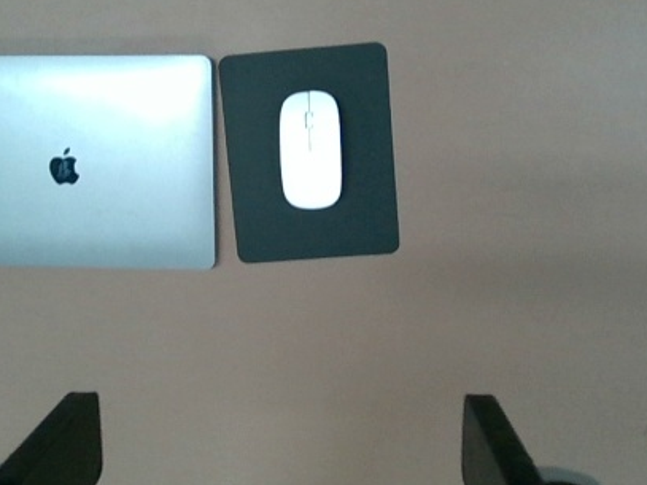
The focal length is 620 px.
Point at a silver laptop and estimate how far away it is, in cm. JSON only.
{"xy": [62, 161], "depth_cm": 61.7}
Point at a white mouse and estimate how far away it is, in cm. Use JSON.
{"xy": [309, 115], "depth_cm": 59.1}
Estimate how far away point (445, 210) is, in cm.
61.5
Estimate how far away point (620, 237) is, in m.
0.612
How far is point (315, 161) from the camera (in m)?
0.596
